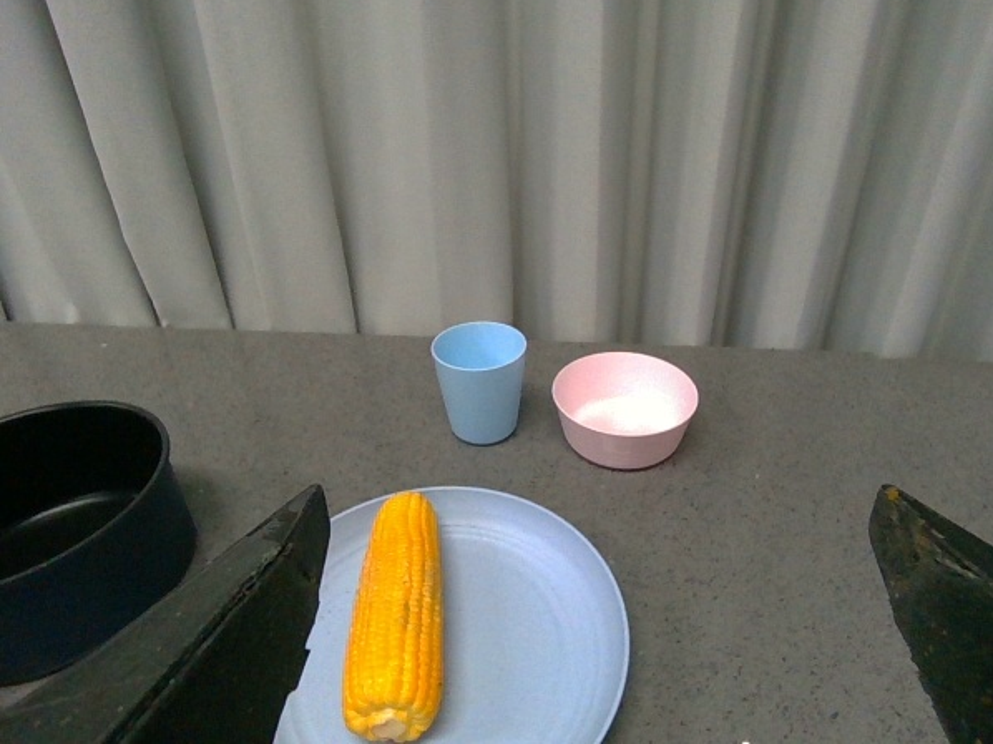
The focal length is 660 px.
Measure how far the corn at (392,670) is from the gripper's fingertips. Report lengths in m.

0.278

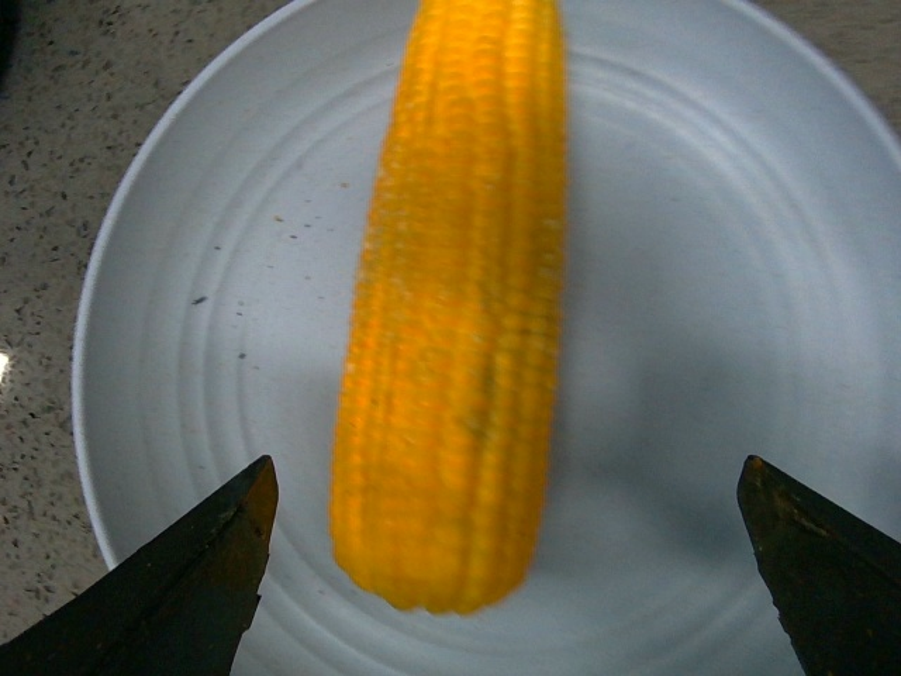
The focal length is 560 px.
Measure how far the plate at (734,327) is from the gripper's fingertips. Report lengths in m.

0.098

